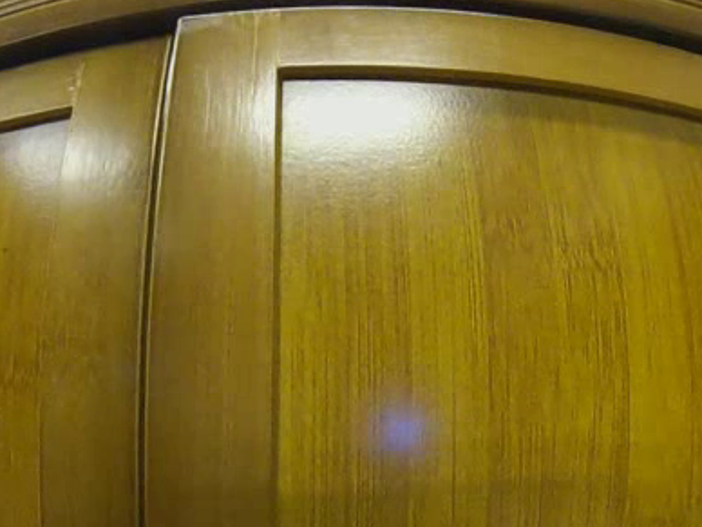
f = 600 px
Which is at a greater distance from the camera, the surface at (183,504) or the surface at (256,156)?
the surface at (256,156)
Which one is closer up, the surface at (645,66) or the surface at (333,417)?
the surface at (333,417)
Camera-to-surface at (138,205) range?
6.5 inches
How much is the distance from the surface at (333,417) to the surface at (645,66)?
6.8 inches
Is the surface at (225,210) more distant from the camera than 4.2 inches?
yep
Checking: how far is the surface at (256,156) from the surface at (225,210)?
0.8 inches
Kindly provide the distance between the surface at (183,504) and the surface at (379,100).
5.6 inches
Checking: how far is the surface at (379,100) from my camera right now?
6.8 inches
